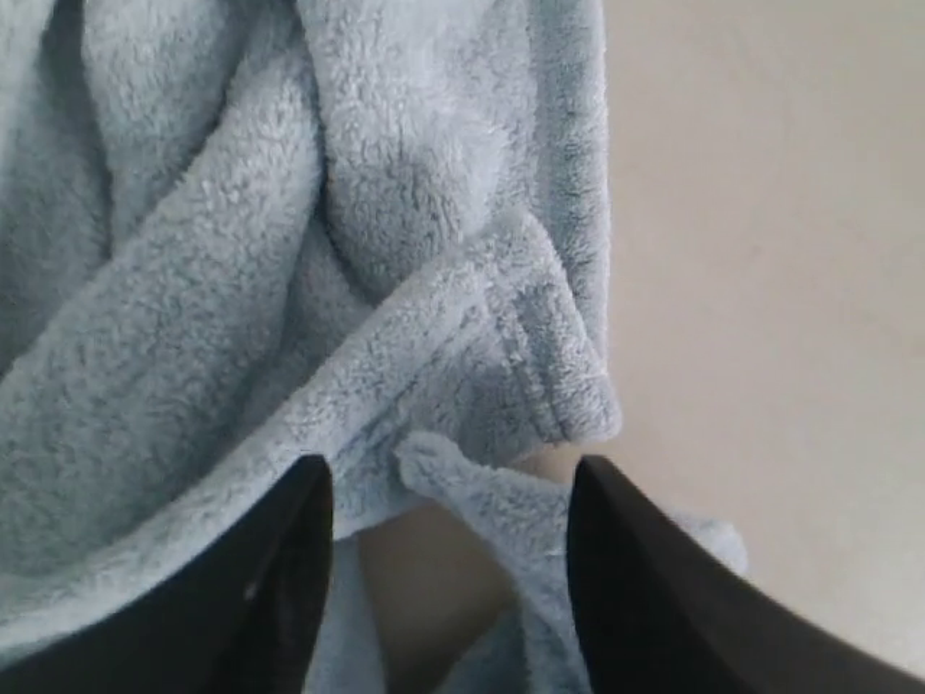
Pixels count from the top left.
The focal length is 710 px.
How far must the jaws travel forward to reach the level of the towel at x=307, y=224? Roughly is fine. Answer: 8 centimeters
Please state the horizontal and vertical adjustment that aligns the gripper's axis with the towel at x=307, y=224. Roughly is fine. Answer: 4 centimeters to the left and 3 centimeters up
